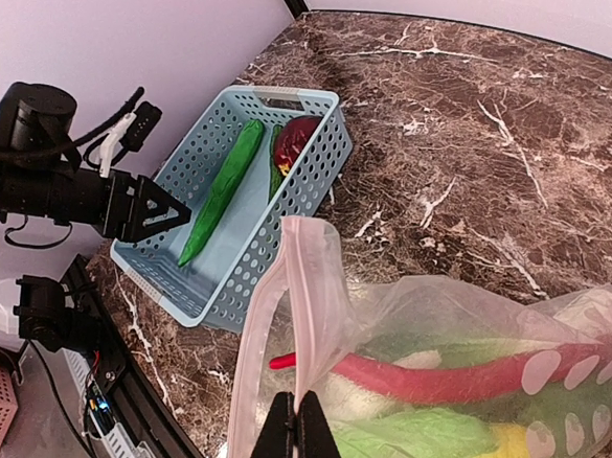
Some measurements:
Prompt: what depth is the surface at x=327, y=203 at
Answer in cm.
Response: 42.1

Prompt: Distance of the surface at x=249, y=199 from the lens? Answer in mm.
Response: 472

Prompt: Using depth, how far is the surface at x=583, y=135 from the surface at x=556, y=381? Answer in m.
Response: 0.275

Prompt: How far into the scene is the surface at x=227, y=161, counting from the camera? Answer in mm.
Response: 489

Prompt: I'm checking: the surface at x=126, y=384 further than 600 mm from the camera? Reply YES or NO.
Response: NO

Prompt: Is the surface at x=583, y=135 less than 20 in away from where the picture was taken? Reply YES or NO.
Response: YES

